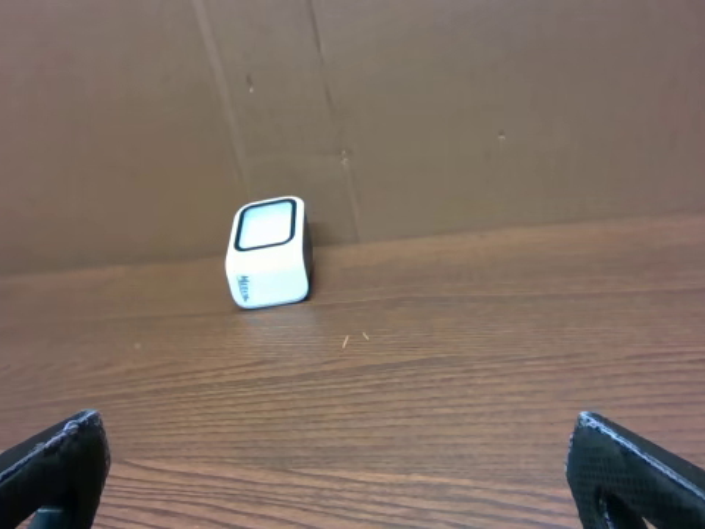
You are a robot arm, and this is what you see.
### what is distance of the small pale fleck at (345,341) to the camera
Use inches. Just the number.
18

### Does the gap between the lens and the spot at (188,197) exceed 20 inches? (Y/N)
Y

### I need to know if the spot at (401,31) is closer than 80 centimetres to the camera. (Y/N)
Y

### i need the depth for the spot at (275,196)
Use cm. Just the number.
66

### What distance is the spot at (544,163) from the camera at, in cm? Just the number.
57

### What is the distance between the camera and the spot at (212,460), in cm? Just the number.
35

